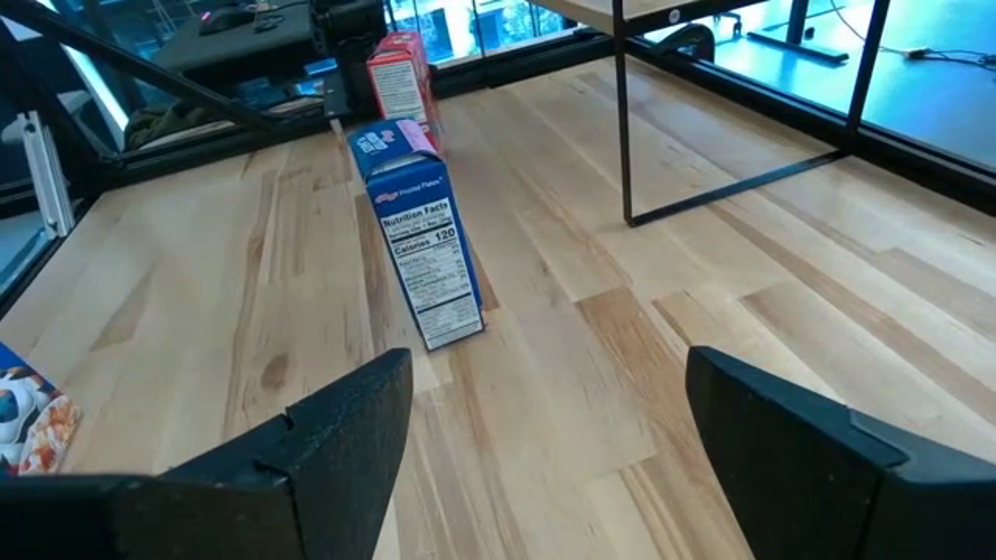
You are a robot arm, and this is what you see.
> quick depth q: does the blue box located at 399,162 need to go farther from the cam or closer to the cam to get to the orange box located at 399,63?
Farther.
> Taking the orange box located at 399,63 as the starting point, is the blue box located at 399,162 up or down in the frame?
Down.
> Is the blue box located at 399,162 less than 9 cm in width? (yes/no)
Yes.
